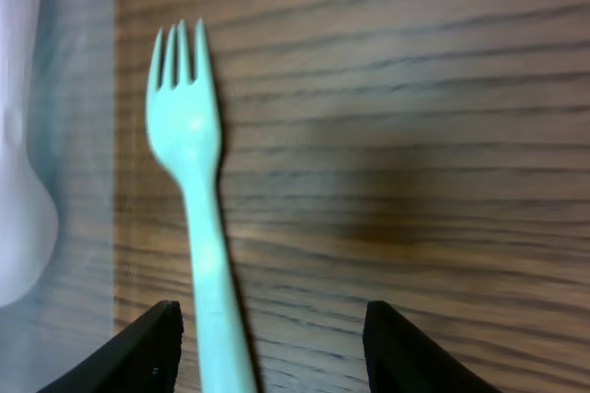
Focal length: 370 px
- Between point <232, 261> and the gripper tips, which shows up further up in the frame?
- Point <232, 261>.
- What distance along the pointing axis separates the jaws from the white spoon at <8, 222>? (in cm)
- Roughly 5.6 centimeters.
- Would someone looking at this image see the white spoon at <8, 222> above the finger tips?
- Yes.
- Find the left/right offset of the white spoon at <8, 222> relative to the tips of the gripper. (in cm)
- 10.6 centimeters left.
